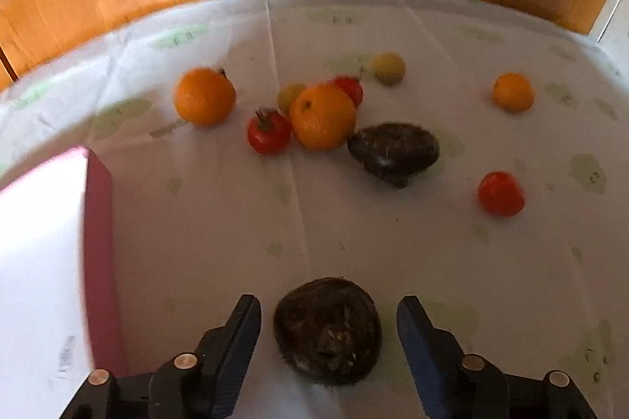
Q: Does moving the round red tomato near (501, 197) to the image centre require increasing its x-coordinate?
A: No
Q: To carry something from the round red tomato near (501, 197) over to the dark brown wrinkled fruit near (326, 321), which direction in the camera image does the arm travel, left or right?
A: Left
